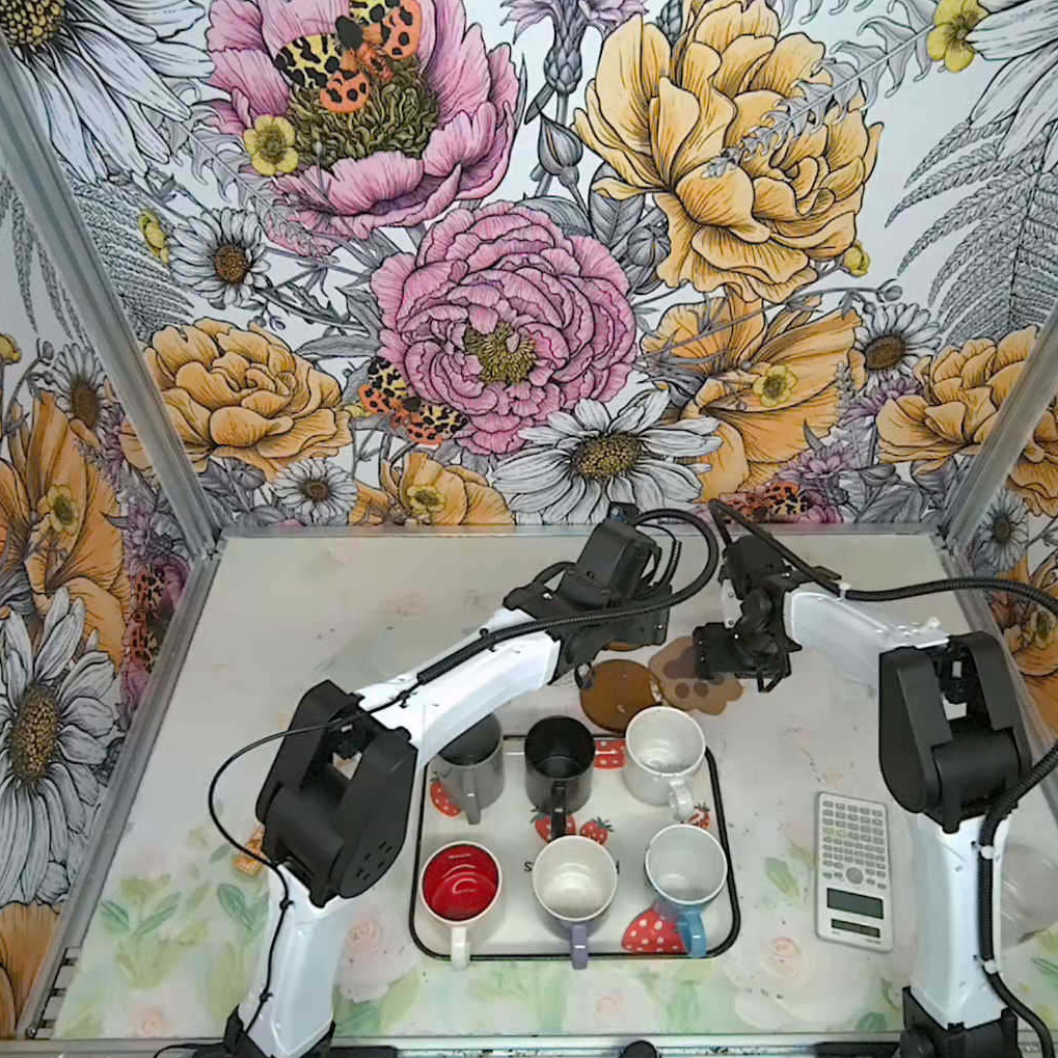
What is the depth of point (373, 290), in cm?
98.5
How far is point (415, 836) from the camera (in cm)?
90.8
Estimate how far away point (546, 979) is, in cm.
82.2
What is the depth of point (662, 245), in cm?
95.1
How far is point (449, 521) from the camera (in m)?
1.281
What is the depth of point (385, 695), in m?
0.558
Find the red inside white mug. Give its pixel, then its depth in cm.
(460, 883), 86.0 cm
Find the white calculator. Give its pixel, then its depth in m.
(855, 886), 0.868 m
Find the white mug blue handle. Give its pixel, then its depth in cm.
(684, 864), 86.5 cm
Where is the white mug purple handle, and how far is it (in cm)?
(573, 878), 87.8 cm
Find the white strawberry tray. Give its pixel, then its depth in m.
(617, 871), 0.803 m
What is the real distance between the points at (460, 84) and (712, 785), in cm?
82.4
